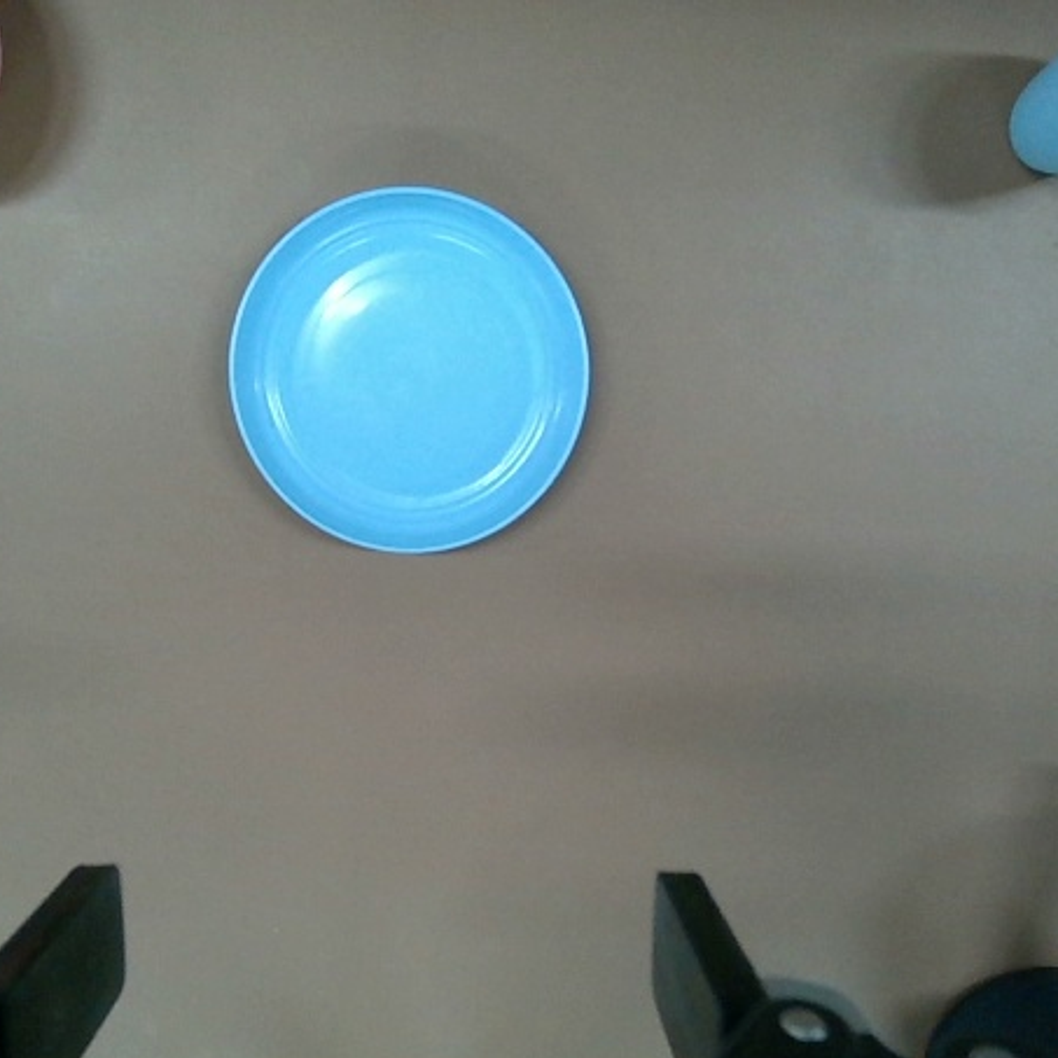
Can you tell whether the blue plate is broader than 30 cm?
no

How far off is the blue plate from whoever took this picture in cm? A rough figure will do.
Looks like 51 cm.

